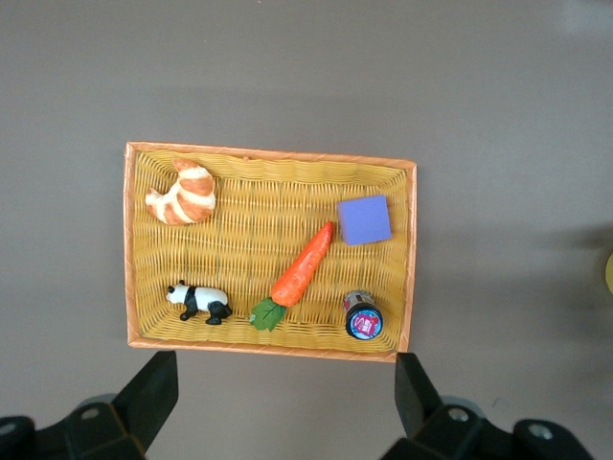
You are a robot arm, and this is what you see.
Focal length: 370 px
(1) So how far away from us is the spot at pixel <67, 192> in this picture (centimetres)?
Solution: ~56.0 cm.
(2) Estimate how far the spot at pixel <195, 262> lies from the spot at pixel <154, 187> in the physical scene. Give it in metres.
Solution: ~0.126 m.
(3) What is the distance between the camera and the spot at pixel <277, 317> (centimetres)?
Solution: ~54.7 cm.
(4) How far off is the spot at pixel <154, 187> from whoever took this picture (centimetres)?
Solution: ~53.6 cm.
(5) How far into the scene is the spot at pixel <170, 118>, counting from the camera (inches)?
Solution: ~21.8 in.
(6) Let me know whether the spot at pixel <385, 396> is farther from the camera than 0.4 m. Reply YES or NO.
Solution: YES.
